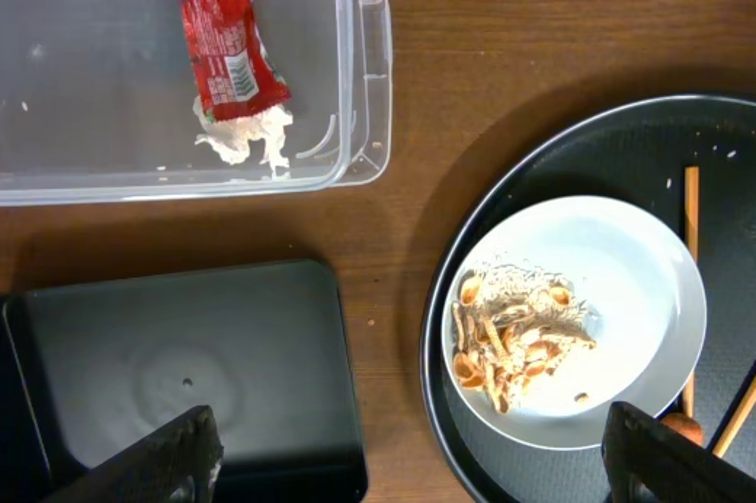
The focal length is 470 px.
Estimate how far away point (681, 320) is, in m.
0.339
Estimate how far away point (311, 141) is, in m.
0.325
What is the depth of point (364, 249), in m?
0.342
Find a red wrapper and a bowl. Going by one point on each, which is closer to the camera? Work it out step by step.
Red wrapper: pixel (242, 87), depth ~ 28.8 cm
Bowl: pixel (590, 239), depth ~ 33.2 cm
Comparison: 28.8 < 33.2
Answer: red wrapper
